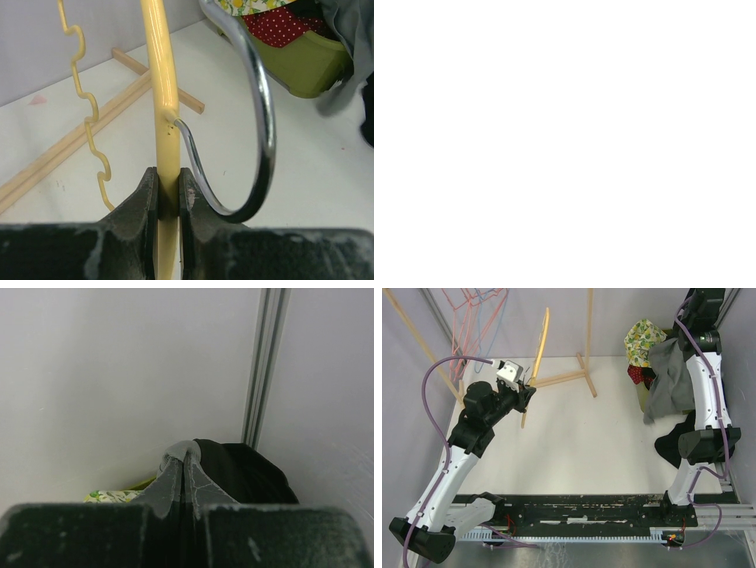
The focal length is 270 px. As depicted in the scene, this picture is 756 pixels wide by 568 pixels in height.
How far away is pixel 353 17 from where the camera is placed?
0.468 m

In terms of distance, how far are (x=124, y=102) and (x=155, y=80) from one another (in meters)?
0.472

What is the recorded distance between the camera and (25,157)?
0.514 metres

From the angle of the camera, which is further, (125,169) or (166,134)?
(125,169)

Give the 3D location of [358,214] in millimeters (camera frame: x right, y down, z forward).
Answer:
(299, 131, 487)

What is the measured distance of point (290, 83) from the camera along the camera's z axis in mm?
606

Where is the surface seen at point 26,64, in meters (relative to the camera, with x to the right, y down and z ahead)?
(-0.335, -0.156, 0.544)

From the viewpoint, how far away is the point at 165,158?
121 mm

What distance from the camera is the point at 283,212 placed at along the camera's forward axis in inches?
19.04

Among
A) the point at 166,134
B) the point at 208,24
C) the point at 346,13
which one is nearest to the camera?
the point at 166,134

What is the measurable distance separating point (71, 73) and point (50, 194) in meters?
0.295

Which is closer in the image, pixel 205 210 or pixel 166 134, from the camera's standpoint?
pixel 205 210

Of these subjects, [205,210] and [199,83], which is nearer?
[205,210]

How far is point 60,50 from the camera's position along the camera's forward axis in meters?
0.567

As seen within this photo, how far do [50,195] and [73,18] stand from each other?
35.2cm

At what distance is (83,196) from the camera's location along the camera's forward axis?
0.478 meters

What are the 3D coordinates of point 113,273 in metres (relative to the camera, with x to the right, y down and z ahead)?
(-0.008, 0.015, 0.030)

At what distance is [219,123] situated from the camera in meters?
0.575

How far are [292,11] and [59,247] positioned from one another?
56.2cm

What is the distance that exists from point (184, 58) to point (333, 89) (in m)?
0.354

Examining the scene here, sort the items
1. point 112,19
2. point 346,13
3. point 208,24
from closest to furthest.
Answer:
point 346,13 → point 112,19 → point 208,24

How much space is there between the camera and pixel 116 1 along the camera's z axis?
1.852 ft

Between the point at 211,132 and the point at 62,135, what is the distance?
12.04 inches
